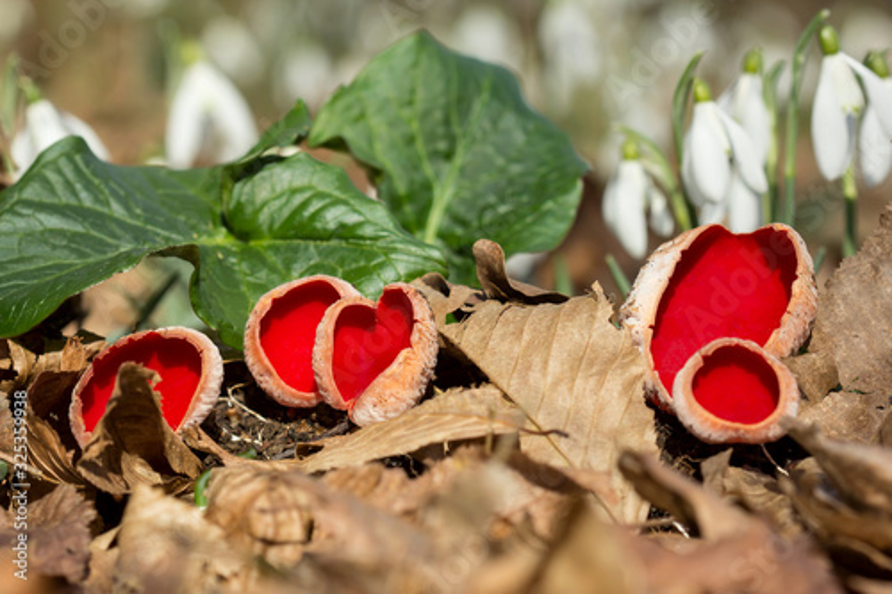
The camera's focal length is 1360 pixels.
gripper opening for the green leaf seen at (455, 150)	56 mm.
point-to-point distance the green leaf seen at (455, 150)–the green flower stem seen at (794, 118)	84 mm.
depth to the green leaf seen at (455, 150)	295 mm.
length estimate for the snowdrop bud seen at (835, 107)	32 mm.
